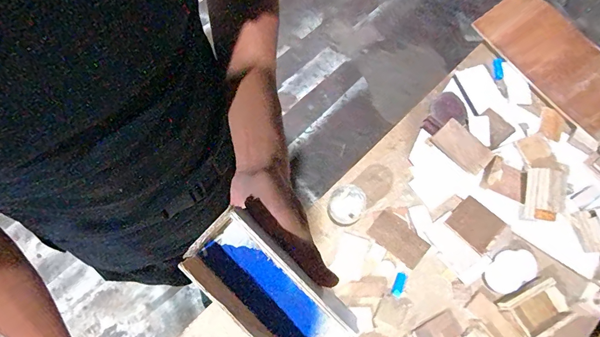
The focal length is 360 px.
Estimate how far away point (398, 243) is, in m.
0.694
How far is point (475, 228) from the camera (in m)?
0.685
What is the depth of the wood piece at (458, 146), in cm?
73.2
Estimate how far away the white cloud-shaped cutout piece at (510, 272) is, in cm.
67.3
